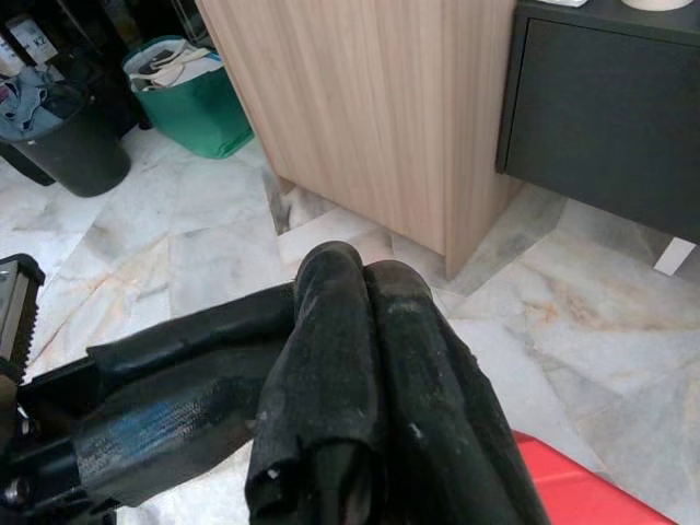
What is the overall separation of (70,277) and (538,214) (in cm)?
132.8

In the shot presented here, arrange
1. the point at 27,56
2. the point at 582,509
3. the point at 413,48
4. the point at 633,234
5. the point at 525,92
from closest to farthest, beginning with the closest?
1. the point at 582,509
2. the point at 413,48
3. the point at 525,92
4. the point at 633,234
5. the point at 27,56

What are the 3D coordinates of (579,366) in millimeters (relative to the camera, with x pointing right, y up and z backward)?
(467, -219, -873)

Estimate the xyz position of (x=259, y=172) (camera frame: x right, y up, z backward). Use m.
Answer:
(-0.271, 0.268, -1.391)

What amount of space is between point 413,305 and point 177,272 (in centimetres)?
124.7

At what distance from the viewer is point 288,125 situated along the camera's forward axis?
99.1 cm

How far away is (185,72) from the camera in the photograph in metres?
1.378

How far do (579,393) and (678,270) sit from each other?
37.2cm

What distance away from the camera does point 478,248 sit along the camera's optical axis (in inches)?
42.20

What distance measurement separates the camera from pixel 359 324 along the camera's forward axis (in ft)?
0.209

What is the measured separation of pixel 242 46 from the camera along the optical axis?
882 mm

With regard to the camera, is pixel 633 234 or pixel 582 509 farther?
pixel 633 234

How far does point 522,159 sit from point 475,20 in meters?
0.326

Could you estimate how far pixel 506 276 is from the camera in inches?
40.02

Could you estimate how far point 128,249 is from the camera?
1318 mm

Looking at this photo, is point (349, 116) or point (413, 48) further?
point (349, 116)

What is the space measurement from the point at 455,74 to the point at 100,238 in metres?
1.206

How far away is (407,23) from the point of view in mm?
582

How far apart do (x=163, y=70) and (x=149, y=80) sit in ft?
0.188

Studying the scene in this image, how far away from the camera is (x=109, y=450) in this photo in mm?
89

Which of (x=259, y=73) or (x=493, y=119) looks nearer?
(x=493, y=119)

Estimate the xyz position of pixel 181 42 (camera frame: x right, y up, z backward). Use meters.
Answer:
(-0.554, 0.725, -1.480)

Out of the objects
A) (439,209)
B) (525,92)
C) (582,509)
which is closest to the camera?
(582,509)
